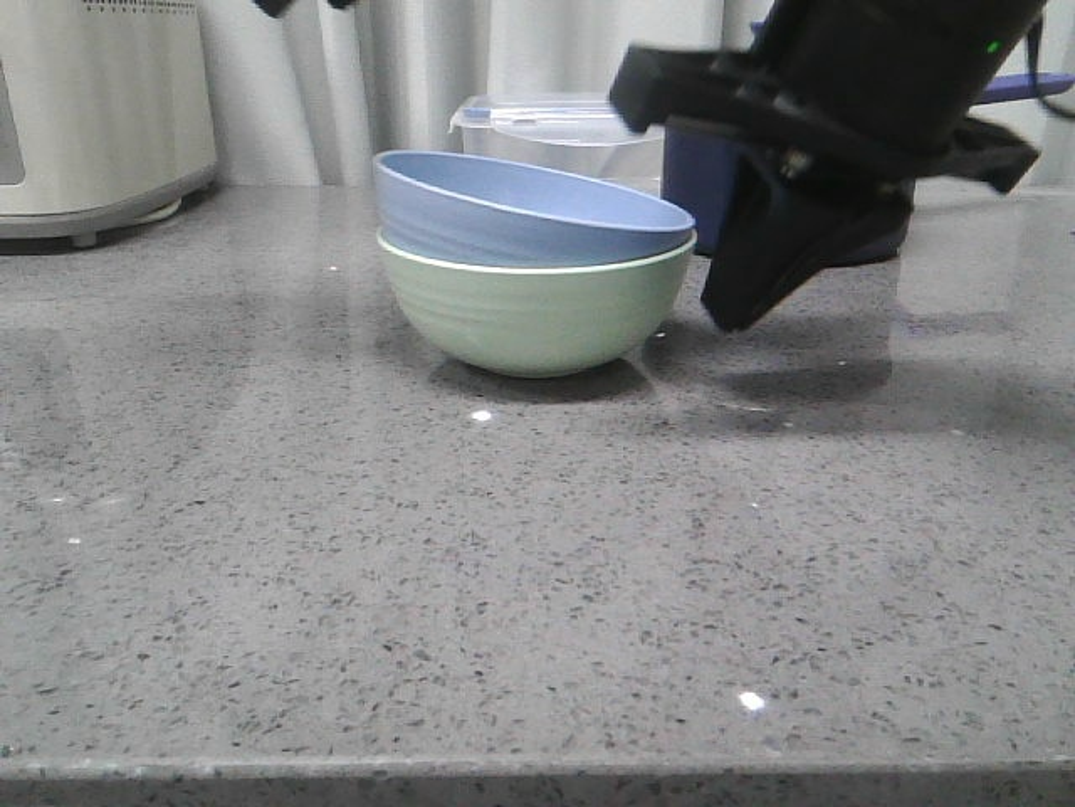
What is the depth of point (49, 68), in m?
0.48
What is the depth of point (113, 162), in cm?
52.7
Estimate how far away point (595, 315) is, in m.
0.30
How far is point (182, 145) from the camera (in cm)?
61.9
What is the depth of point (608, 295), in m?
0.30
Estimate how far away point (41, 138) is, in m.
0.49
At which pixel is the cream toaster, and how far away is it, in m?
(106, 121), 0.517 m
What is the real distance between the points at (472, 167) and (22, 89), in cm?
28.7
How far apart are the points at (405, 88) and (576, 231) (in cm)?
54.9
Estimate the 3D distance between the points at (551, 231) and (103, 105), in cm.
38.1
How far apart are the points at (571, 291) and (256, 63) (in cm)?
54.4
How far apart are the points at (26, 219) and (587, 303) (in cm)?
39.5
